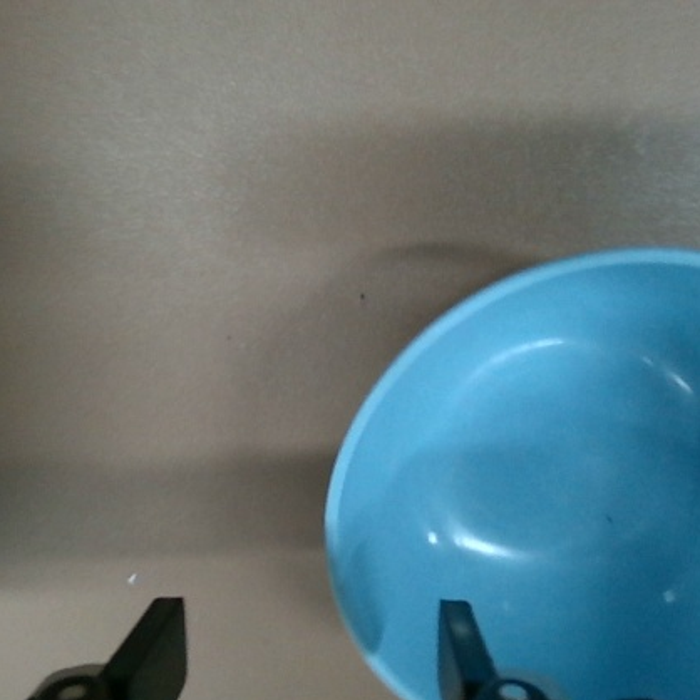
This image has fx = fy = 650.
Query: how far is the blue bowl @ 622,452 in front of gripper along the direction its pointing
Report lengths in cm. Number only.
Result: 3.4
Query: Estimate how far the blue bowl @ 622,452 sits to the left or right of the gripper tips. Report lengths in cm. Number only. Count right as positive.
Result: +9.2
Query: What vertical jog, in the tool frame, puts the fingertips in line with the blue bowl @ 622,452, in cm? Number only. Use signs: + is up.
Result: +4.6
